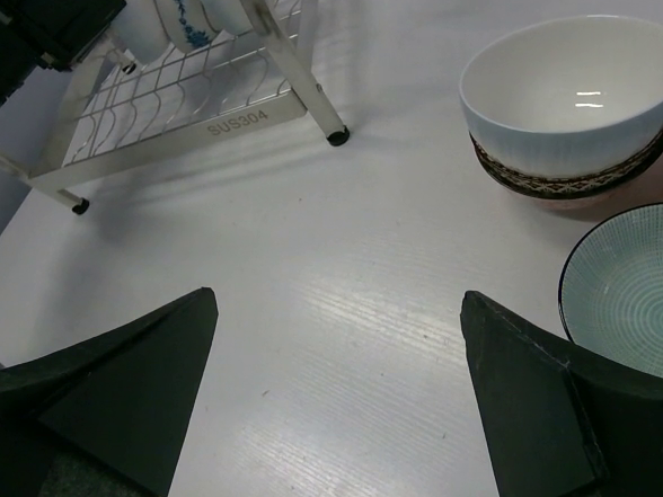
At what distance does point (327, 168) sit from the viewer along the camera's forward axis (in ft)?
1.419

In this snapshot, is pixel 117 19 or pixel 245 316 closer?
pixel 245 316

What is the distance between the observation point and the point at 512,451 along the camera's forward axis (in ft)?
0.325

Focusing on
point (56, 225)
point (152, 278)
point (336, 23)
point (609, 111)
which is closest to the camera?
point (609, 111)

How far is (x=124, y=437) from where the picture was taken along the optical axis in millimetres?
94

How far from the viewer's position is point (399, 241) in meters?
0.361

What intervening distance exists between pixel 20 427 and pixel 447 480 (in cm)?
26.6

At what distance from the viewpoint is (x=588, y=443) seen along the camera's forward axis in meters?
0.067

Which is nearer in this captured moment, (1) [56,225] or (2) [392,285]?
(2) [392,285]

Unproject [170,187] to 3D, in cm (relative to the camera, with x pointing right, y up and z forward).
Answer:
(-19.0, 7.2, 53.3)

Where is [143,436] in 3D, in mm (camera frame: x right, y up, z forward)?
(-43, -43, 103)

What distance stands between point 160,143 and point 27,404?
42.8cm

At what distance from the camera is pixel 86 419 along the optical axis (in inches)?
3.20

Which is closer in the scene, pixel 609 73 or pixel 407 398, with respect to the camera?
pixel 609 73

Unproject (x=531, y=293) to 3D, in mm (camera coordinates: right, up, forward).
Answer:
(137, -31, 297)

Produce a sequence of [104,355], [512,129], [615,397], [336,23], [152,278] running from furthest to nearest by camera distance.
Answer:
1. [336,23]
2. [152,278]
3. [512,129]
4. [104,355]
5. [615,397]

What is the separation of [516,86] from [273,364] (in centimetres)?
27.4

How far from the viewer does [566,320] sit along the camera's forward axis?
229mm

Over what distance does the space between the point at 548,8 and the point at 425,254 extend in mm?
262

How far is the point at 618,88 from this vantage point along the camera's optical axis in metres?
0.250

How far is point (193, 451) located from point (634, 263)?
34.8 cm

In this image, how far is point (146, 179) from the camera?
56.4 centimetres

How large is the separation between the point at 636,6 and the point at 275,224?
364mm
